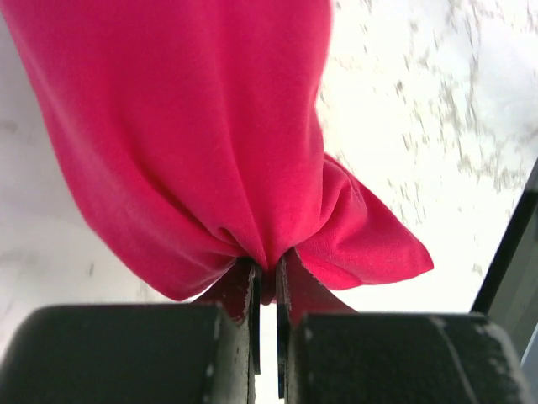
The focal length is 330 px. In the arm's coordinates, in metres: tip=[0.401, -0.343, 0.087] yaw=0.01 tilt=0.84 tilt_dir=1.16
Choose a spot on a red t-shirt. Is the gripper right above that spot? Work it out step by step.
Red t-shirt: at (202, 135)
Going straight down, the gripper lands at: (224, 218)
Offset right in the picture ≈ -0.031 m
Offset up in the picture ≈ 0.047 m
Picture right, in the arm's axes = (cos(yaw), sin(yaw)) = (cos(0.01), sin(0.01)) = (1.000, 0.010)
Picture up, in the arm's axes = (-sin(yaw), cos(yaw)) = (-0.010, 1.000)
Move = offset right · picture right + offset up · picture up = -0.031 · (1.000, 0.010) + 0.047 · (-0.010, 1.000) = (-0.031, 0.047) m
Target = tip + move = (0.401, -0.343) + (-0.031, 0.047) = (0.370, -0.296) m
Length of the move = √((-0.031)² + 0.047²) = 0.056 m
Lined up (within 0.02 m)? 0.056 ≥ 0.02, so no
